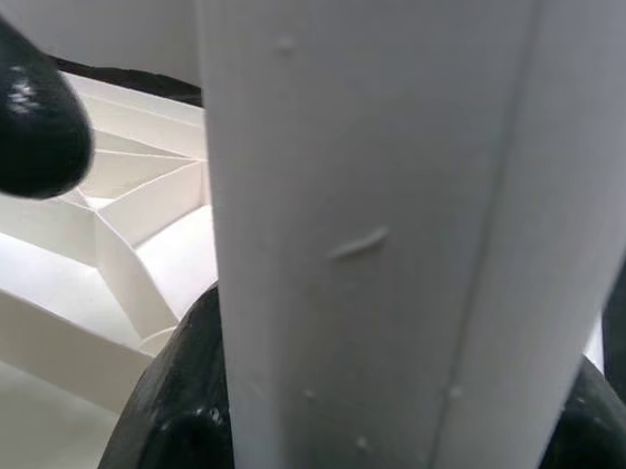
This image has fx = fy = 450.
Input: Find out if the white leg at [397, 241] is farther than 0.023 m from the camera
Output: yes
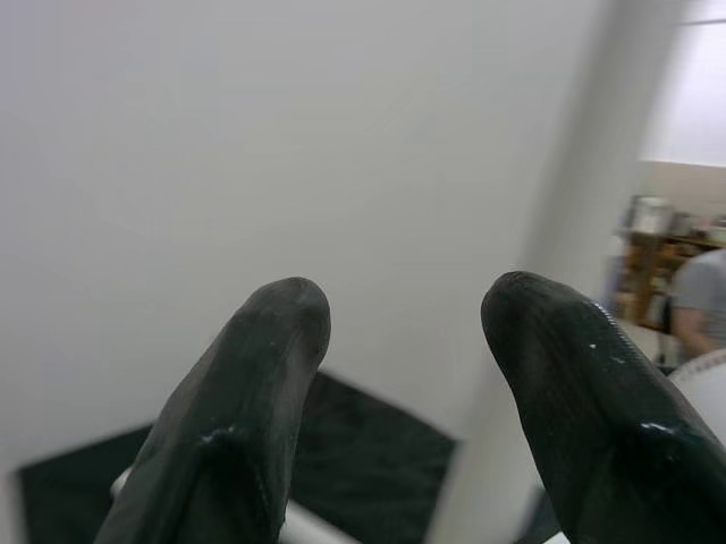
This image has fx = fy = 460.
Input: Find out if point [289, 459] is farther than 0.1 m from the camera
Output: no
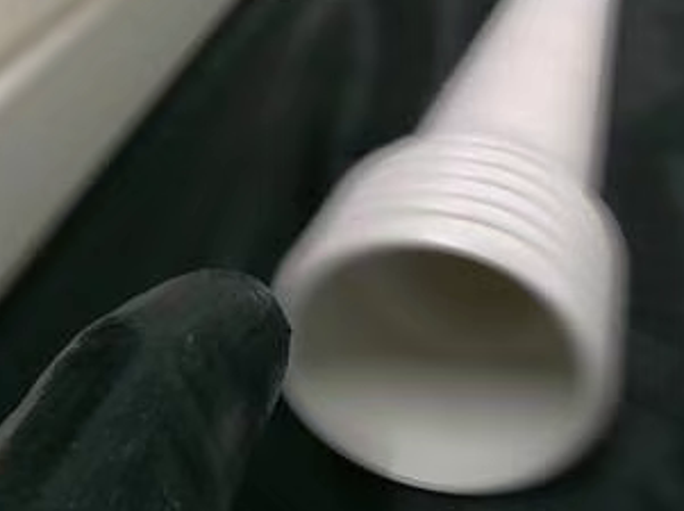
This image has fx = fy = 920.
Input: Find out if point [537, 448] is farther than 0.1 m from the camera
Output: yes
